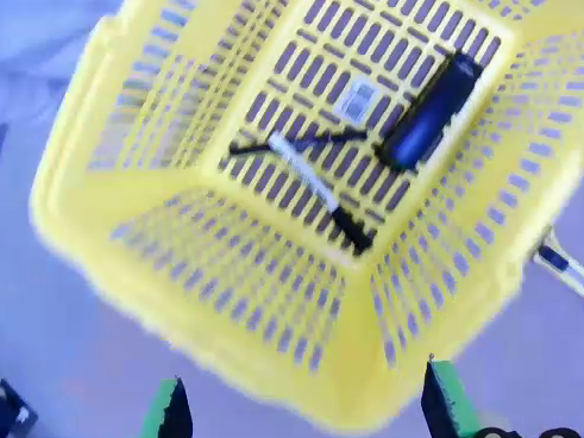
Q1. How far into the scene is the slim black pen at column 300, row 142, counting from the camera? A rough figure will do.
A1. Approximately 38 cm.

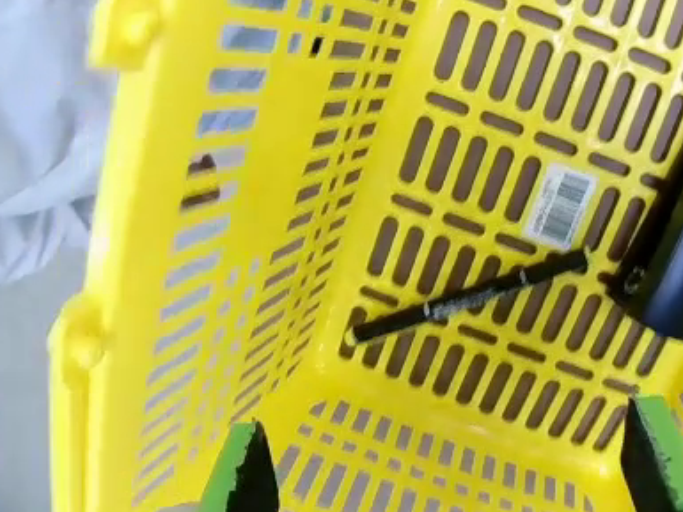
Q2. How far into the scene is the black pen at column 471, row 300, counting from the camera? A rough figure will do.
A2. Approximately 31 cm.

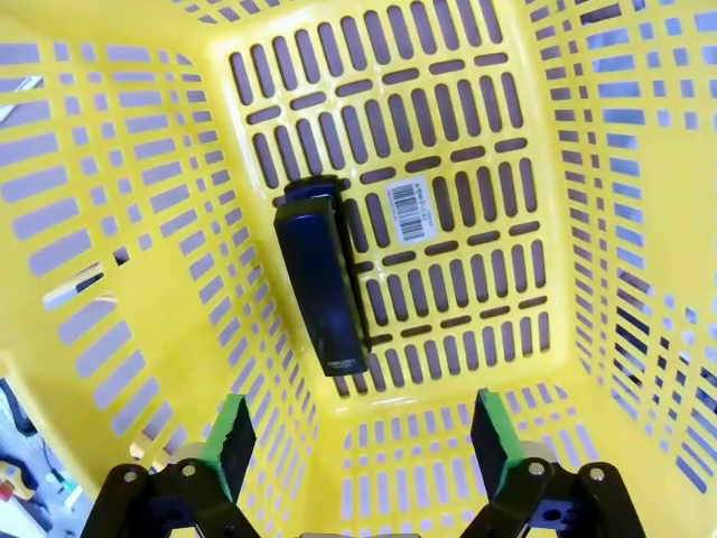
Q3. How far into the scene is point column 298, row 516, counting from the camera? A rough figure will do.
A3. Approximately 21 cm.

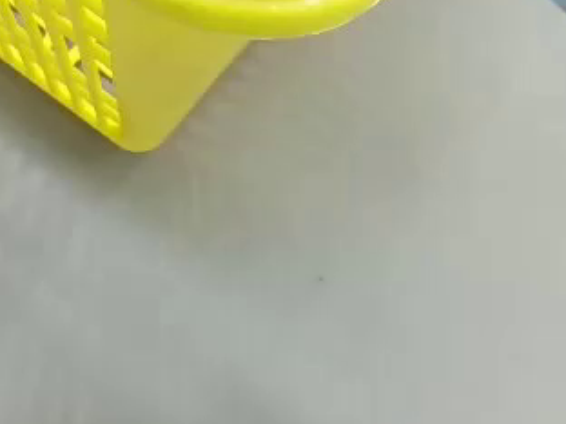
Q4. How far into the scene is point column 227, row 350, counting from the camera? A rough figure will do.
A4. Approximately 25 cm.

